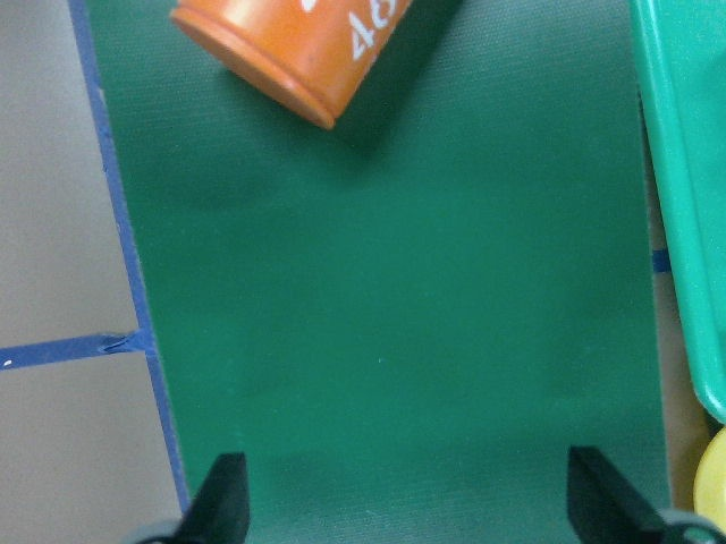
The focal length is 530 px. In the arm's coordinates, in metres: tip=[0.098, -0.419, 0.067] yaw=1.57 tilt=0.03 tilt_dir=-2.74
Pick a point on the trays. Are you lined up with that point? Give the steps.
Trays: at (698, 204)
Going straight down, the gripper lands at: (404, 461)
Offset right in the image ≈ 0.122 m
Offset up in the image ≈ 0.078 m
Image right, in the arm's axes = (cos(yaw), sin(yaw)) = (cos(1.57), sin(1.57)) = (0.001, 1.000)
Image up, in the arm's axes = (-sin(yaw), cos(yaw)) = (-1.000, 0.001)
Move = offset right · image right + offset up · image up = 0.122 · (0.001, 1.000) + 0.078 · (-1.000, 0.001) = (-0.078, 0.122) m
Target = tip + move = (0.098, -0.419) + (-0.078, 0.122) = (0.020, -0.297) m
Distance to move = √((-0.078)² + 0.122²) = 0.145 m
Lined up (within 0.02 m)? 0.145 ≥ 0.02, so no
